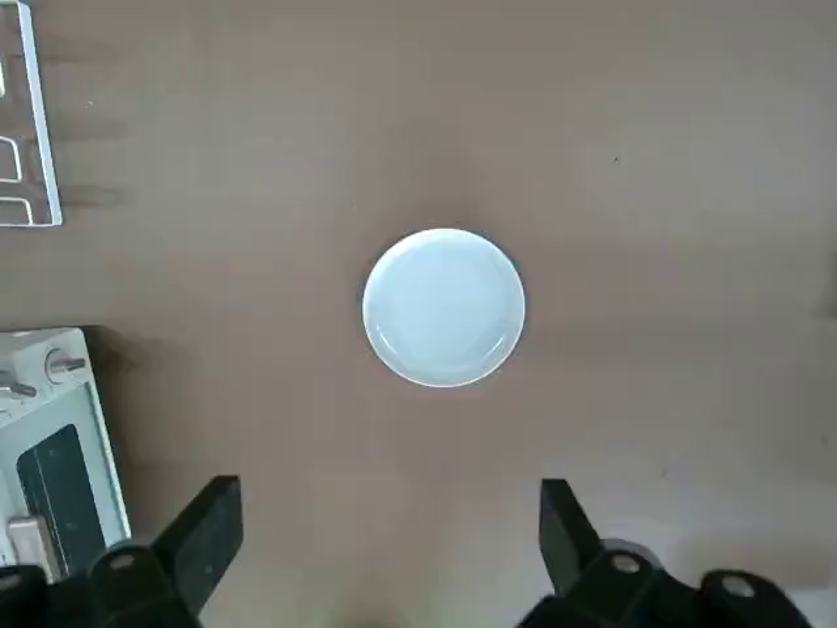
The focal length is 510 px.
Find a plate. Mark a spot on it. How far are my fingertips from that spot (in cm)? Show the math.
Where the fingertips would meet: at (393, 485), depth ≈ 15.6 cm
Plate: at (442, 293), depth ≈ 59.4 cm
Ahead = object depth - fingertip depth = 59.4 - 15.6 = 43.8 cm
Right of the fingertips ≈ 3.4 cm
Down from the fingertips ≈ -8.3 cm
Total distance = √(ahead² + right² + down²) = √(43.8² + 3.4² + (-8.3)²) = 44.7 cm
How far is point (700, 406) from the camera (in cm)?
63.3
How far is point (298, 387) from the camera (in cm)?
62.7
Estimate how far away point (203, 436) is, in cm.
64.1
